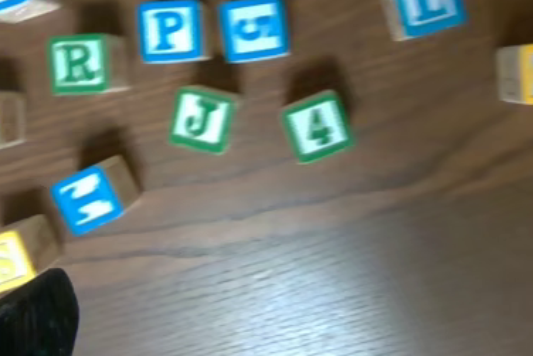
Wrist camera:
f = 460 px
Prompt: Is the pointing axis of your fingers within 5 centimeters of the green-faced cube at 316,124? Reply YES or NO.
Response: YES

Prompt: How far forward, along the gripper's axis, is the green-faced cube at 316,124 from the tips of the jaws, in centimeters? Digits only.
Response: 14.4

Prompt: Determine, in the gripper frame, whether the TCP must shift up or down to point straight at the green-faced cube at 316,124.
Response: down

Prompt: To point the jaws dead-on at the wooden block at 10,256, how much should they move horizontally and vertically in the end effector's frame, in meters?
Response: 0.156 to the left; 0.097 down

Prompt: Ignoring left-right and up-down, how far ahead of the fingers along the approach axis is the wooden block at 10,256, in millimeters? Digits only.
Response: 124

